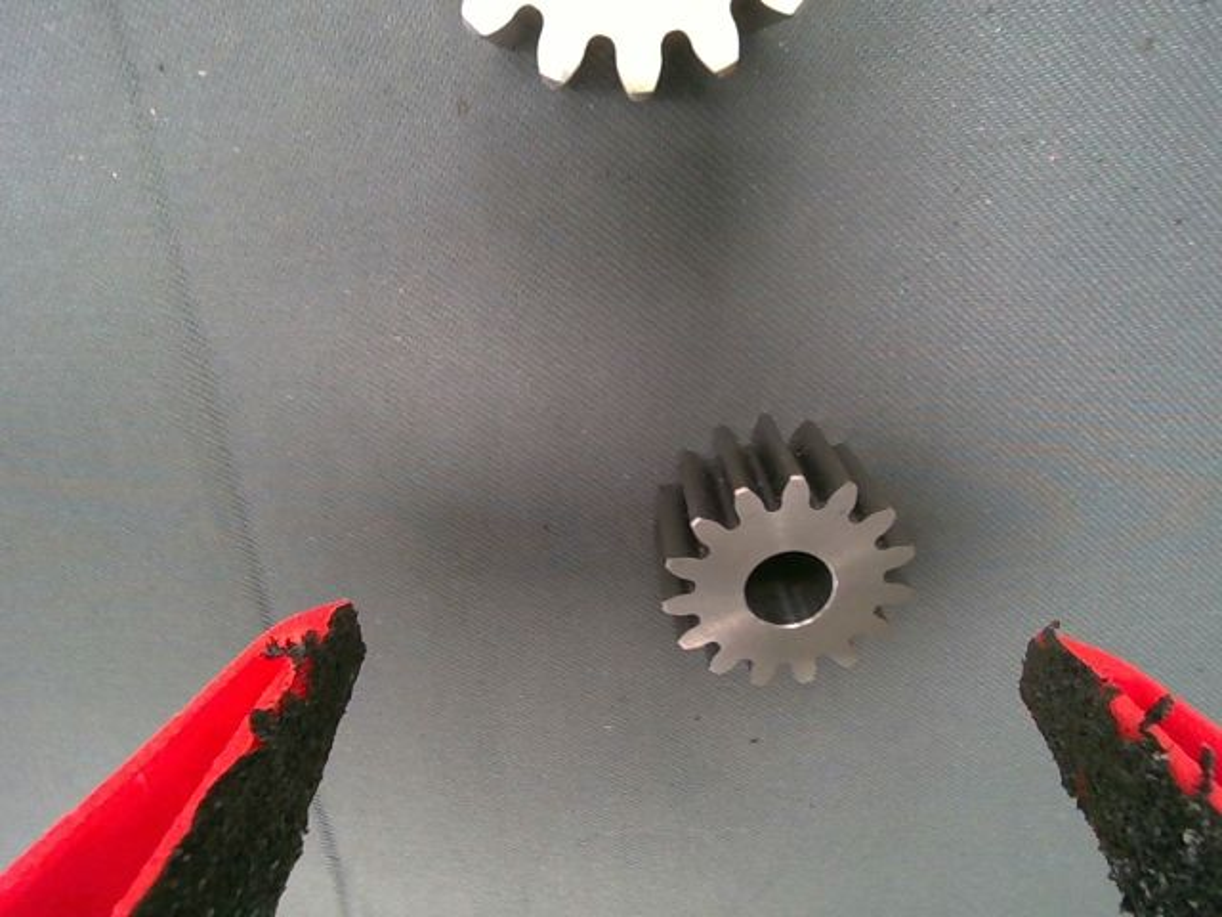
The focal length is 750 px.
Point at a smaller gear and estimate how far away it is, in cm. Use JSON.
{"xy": [783, 579], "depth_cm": 13.1}
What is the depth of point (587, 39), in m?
0.085
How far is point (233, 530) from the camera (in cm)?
14.3
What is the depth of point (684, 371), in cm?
13.3
